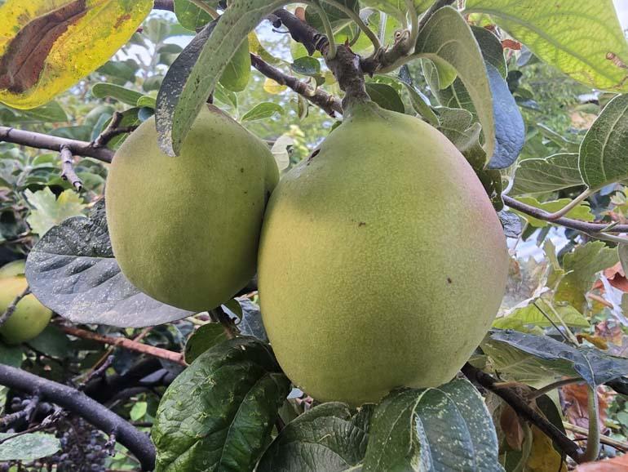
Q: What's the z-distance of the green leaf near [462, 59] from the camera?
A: I'd estimate 10.9 in.
